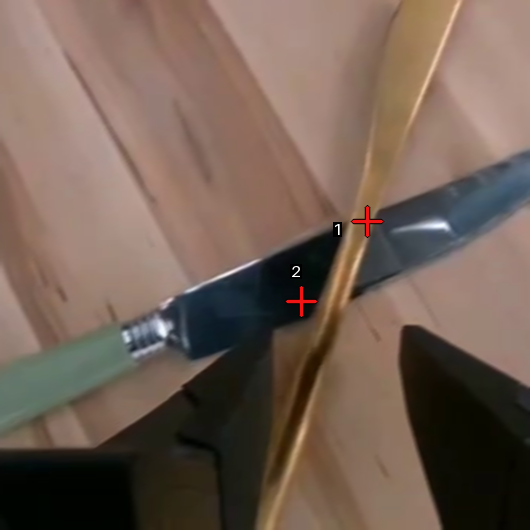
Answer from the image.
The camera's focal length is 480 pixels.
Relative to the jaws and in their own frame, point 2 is 0.9 cm left, 0.3 cm up and 1.9 cm forward.
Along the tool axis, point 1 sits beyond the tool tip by 2.8 cm.
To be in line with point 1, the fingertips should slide 0.9 cm right.
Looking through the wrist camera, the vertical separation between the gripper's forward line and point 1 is 2.2 cm up.
